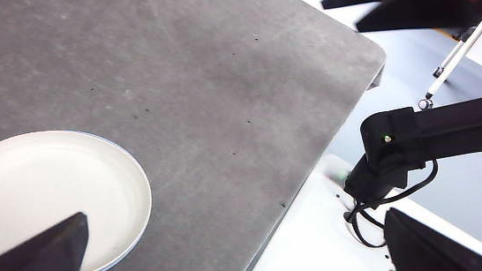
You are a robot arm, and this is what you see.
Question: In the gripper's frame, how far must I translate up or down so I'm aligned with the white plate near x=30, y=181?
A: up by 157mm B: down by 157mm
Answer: B: down by 157mm

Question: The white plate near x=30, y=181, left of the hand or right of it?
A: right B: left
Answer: B: left

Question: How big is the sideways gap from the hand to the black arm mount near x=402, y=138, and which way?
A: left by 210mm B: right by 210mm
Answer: B: right by 210mm

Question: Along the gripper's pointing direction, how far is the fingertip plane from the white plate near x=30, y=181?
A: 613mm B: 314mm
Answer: B: 314mm

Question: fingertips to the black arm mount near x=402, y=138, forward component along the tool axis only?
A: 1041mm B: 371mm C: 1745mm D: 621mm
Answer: B: 371mm

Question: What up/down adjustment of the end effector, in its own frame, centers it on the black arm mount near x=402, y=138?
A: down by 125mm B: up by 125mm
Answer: A: down by 125mm

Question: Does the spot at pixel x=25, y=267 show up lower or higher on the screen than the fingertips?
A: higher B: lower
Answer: B: lower

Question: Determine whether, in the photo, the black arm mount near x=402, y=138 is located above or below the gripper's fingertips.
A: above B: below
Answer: A: above

